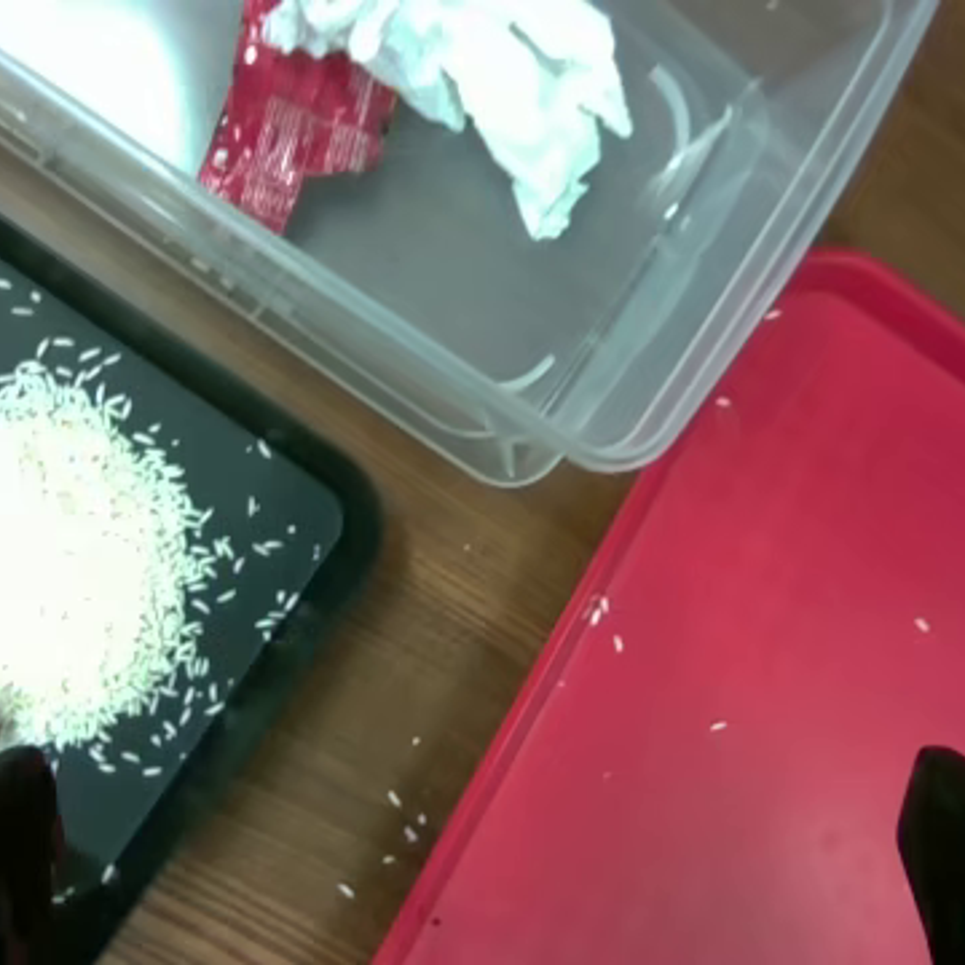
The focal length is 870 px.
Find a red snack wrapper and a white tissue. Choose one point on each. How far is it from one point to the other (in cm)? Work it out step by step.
Red snack wrapper: at (309, 108), depth ≈ 28.5 cm
White tissue: at (499, 62), depth ≈ 29.1 cm
Offset across the image ≈ 6.5 cm
Depth offset = 29.1 − 28.5 = 0.6 cm
Total distance = √(offset across the image² + depth offset²) = √(6.5² + 0.6²) = 6.5 cm
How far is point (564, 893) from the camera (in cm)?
32.5
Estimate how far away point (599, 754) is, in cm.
32.8
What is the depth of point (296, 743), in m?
0.307
